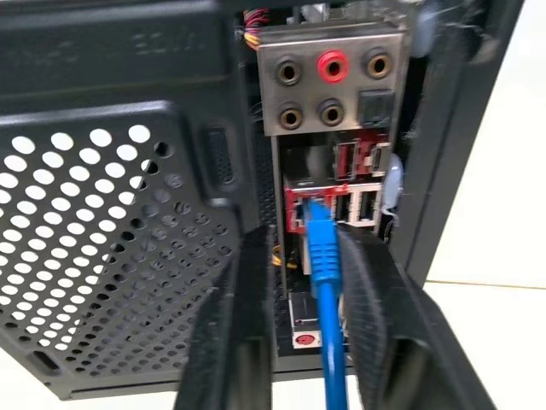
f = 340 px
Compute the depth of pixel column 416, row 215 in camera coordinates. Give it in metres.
0.117 m
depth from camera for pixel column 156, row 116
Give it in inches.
3.5 in
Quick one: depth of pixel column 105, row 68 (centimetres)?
8.0 cm
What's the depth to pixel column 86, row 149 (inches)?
3.6 in
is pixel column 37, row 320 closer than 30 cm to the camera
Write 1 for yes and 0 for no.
1
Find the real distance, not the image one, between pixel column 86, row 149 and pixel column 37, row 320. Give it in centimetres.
9.0 cm
